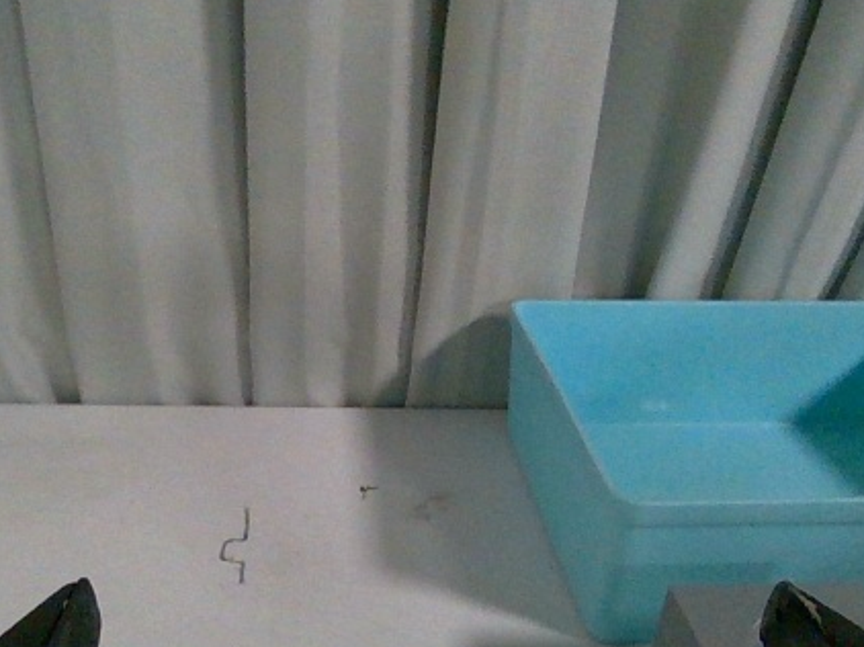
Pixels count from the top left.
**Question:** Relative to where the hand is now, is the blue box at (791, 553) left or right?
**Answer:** Right

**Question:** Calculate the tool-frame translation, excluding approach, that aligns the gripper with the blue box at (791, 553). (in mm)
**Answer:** Right: 212 mm / down: 185 mm

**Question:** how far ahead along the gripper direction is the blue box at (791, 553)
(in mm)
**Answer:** Approximately 232 mm

